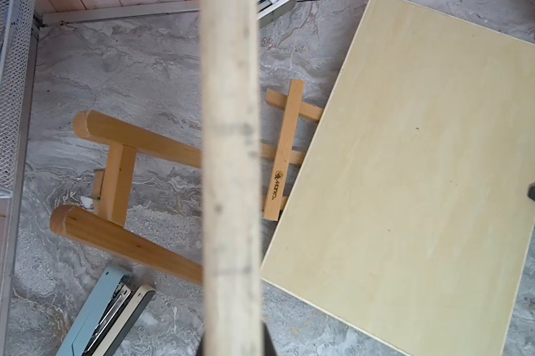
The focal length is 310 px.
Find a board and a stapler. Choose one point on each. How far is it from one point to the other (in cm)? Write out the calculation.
Board: pixel (399, 247), depth ≈ 38.3 cm
Stapler: pixel (114, 305), depth ≈ 39.5 cm
Offset across the image ≈ 36.1 cm
Depth offset = 39.5 - 38.3 = 1.2 cm
Total distance = √(offset across the image² + depth offset²) = √(36.1² + 1.2²) = 36.1 cm
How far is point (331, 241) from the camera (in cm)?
39.1
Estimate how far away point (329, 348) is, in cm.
40.2
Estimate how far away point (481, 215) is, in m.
0.386
